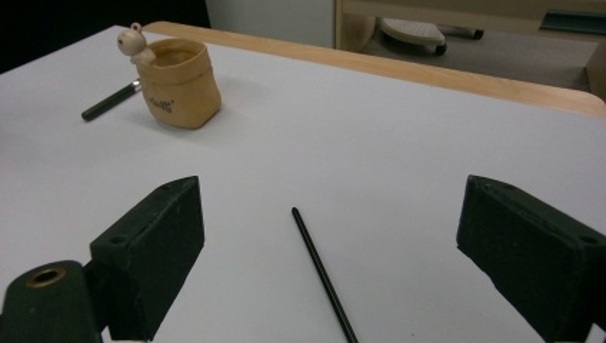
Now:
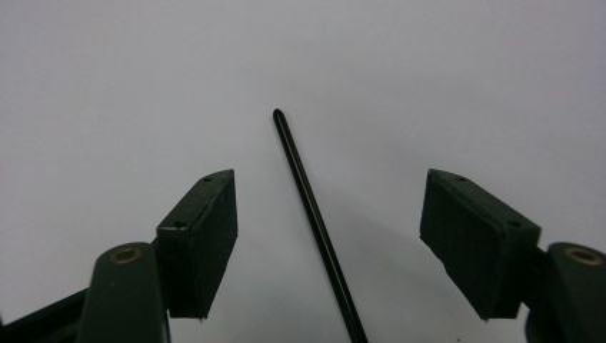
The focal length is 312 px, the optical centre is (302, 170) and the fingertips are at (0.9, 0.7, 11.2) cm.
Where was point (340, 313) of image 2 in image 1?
[346, 340]
